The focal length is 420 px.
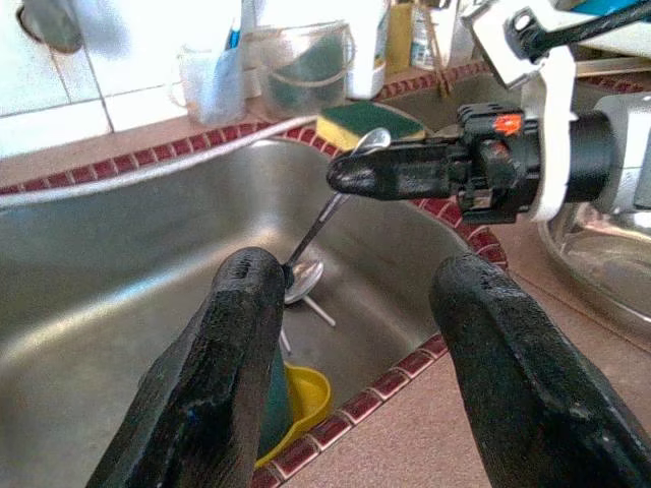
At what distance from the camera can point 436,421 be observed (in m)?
0.19

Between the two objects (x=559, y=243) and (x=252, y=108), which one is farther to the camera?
(x=252, y=108)

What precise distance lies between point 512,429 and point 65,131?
0.47m

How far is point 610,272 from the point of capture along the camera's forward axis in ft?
0.85

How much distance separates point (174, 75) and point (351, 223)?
25.4 centimetres

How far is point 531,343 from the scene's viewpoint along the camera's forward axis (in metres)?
0.07

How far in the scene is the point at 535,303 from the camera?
0.08 metres

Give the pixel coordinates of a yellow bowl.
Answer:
[300, 391]

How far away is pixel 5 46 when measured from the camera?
13.82 inches

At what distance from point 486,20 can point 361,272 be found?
286mm

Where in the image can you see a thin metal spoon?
[322, 216]

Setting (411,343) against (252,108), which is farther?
(252,108)

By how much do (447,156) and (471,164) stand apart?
0.51 inches

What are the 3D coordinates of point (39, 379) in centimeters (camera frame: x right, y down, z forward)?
(-26.2, 12.6, 36.9)

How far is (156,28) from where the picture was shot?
41.6 cm

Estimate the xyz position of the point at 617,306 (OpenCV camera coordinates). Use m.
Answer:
(0.162, 0.037, 0.226)

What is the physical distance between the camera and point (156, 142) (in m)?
0.42

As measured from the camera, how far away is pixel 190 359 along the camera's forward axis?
64 millimetres

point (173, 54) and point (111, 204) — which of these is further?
point (173, 54)
